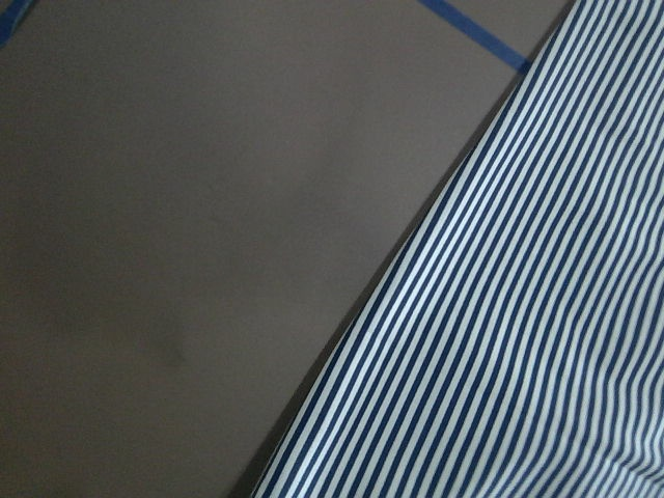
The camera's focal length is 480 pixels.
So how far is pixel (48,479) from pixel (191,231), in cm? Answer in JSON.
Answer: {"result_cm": 11.5}
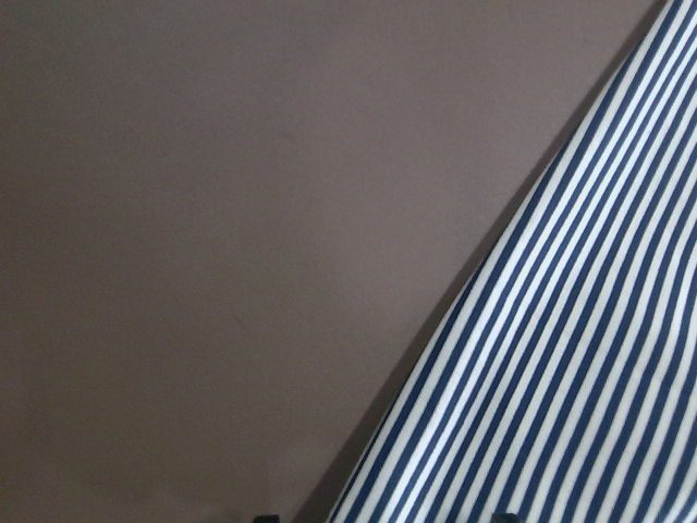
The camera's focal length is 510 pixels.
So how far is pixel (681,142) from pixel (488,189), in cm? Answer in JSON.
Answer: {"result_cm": 7.8}
